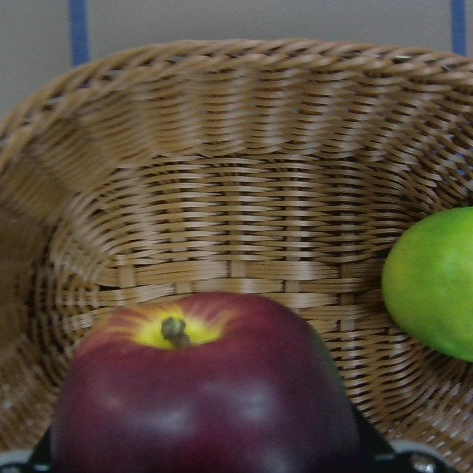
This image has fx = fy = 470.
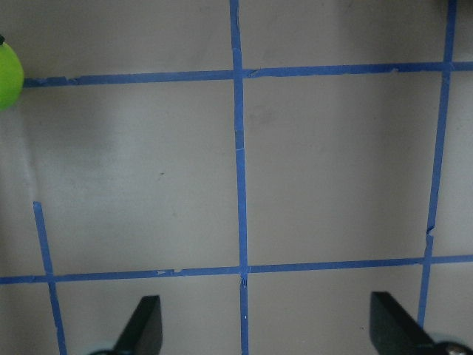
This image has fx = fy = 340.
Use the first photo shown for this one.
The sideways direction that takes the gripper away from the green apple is left.
